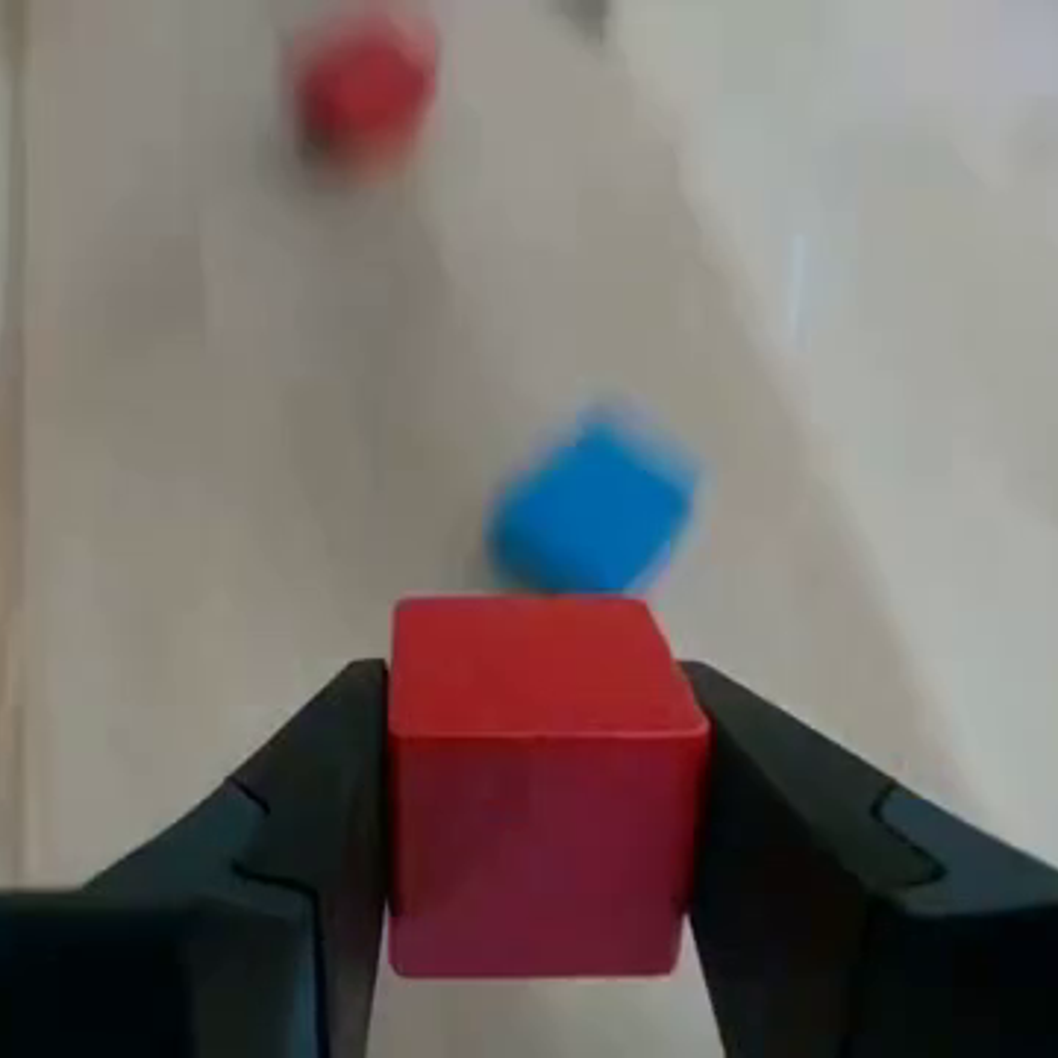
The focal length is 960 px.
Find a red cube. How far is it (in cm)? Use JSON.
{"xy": [545, 771], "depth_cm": 8.7}
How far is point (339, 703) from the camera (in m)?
0.09
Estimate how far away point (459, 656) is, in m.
0.10
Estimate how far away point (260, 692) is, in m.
0.20
